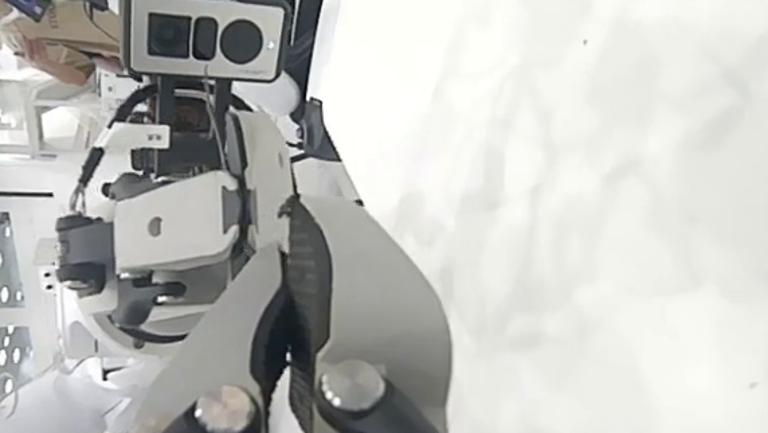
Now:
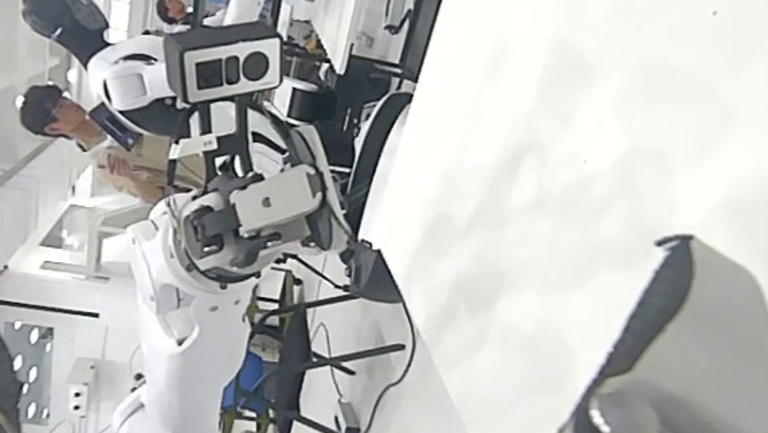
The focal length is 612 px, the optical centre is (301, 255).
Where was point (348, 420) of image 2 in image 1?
hidden
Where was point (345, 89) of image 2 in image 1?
out of view
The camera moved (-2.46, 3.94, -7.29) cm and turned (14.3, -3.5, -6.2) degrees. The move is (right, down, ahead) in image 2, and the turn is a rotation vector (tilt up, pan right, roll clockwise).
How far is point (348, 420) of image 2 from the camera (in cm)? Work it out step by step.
In image 1: hidden, so can't triangulate
Estimated depth ≈ 321.8 cm
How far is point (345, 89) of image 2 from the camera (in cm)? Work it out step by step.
In image 1: out of view, so can't triangulate
Estimated depth ≈ 268.1 cm
